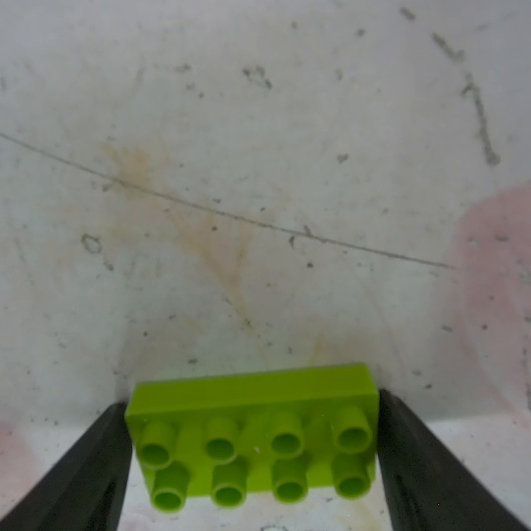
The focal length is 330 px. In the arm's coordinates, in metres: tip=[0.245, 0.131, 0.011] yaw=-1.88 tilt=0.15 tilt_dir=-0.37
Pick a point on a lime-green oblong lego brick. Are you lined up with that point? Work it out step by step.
Lime-green oblong lego brick: at (253, 448)
Spot straight below the gripper: (252, 419)
Error right in the image ≈ 0.001 m
Error up in the image ≈ -0.002 m
Image right, in the arm's axes = (cos(yaw), sin(yaw)) = (cos(-1.88), sin(-1.88)) = (-0.304, -0.953)
Image up, in the arm's axes = (-sin(yaw), cos(yaw)) = (0.953, -0.304)
Move = error right × image right + error up × image up = 0.001 × (-0.304, -0.953) + (-0.002) × (0.953, -0.304) = (-0.002, 0.000) m
Goal = tip + move = (0.245, 0.131) + (-0.002, 0.000) = (0.243, 0.131) m
Length of the move = √((-0.002)² + 0.000²) = 0.002 m
Lined up (within 0.02 m)? 0.002 < 0.02, so yes
